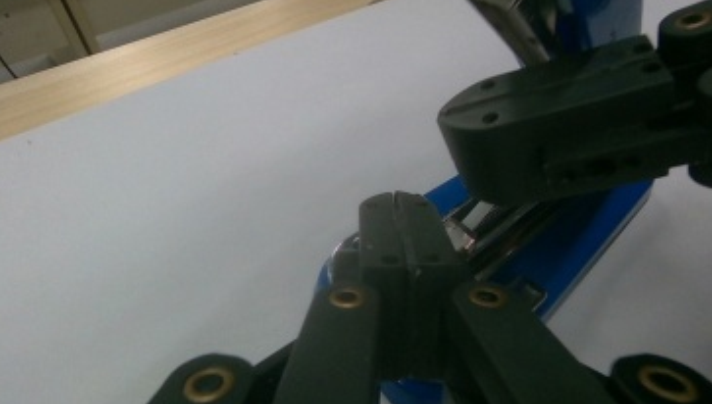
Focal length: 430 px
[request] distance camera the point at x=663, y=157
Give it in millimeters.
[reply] 74 millimeters from the camera.
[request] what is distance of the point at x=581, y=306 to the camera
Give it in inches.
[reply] That's 5.3 inches.
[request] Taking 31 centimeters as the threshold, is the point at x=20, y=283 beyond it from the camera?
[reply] no
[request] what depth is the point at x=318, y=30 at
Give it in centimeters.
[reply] It's roughly 26.2 centimeters from the lens.
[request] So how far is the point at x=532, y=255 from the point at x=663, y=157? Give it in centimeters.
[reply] Somewhere around 6.2 centimeters.
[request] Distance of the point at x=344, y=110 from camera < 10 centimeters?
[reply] no
